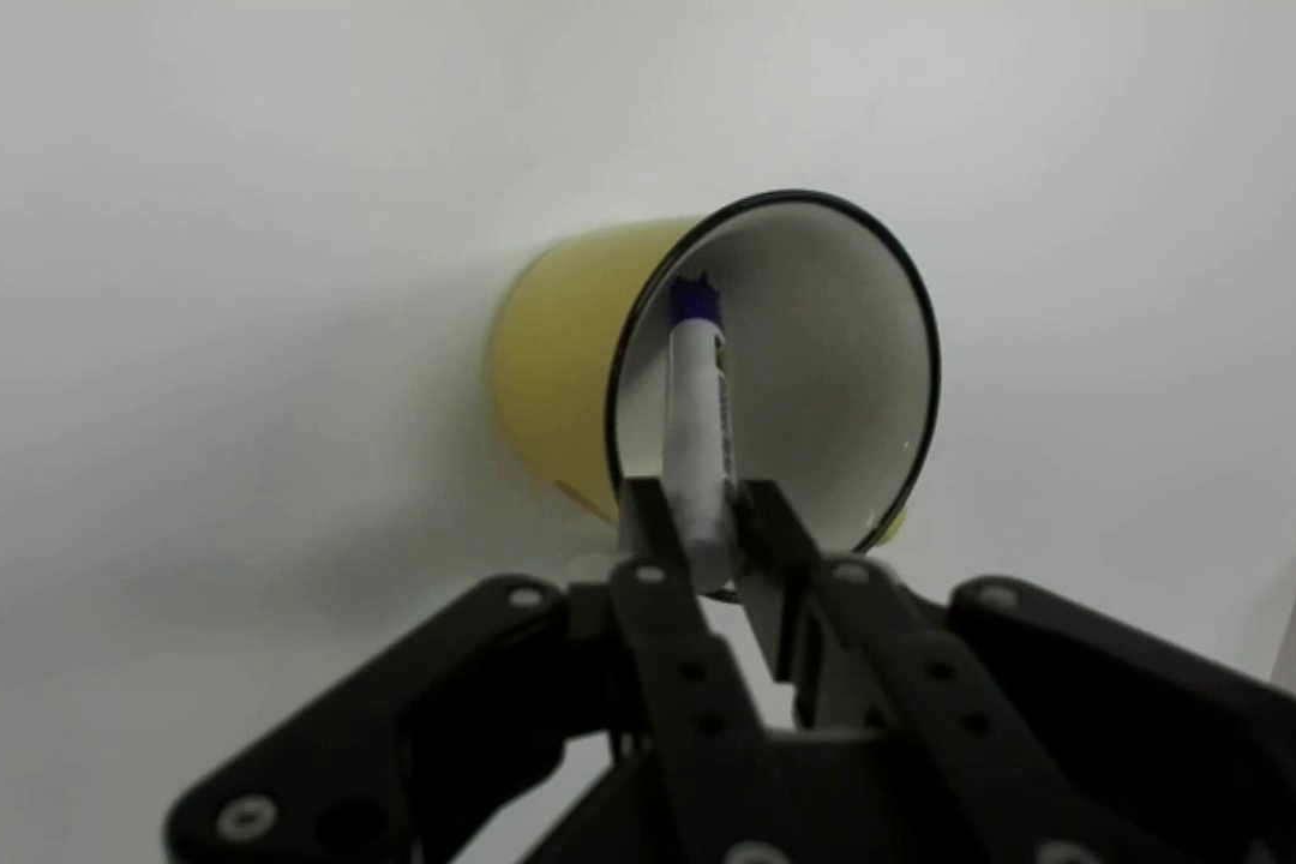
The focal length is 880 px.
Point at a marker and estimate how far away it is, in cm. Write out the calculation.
Pixel: (696, 408)
Opposite edges: (661, 439), (729, 433)
Size in pixels = √((729 − 661)² + (439 − 433)²) = 68 px
Actual size ≈ 1.4 cm
Depth = focal length × actual size ÷ size in pixels = 880 × 1.4 ÷ 68 = 18.1 cm
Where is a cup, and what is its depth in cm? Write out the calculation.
Pixel: (561, 348)
Opposite edges: (495, 326), (938, 387)
Size in pixels = √((938 − 495)² + (387 − 326)²) = 447 px
Actual size ≈ 12.0 cm
Depth = focal length × actual size ÷ size in pixels = 880 × 12.0 ÷ 447 = 23.6 cm
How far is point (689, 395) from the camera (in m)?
0.198
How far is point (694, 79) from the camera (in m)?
0.272
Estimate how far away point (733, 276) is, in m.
0.257
